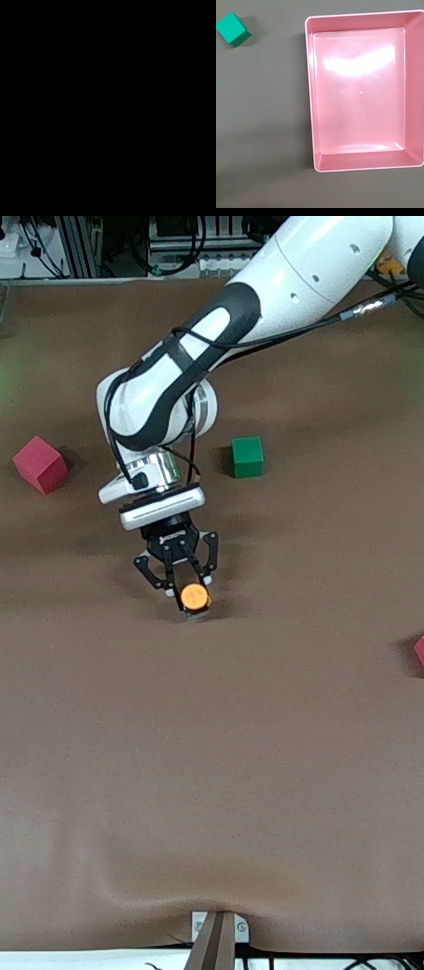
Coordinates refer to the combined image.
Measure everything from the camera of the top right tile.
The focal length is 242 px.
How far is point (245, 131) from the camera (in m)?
0.613
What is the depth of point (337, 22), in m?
0.502
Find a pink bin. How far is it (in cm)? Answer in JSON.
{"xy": [366, 90], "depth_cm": 59.0}
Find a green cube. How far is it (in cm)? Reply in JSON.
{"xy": [233, 30], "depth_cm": 52.2}
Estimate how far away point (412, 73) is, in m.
0.544
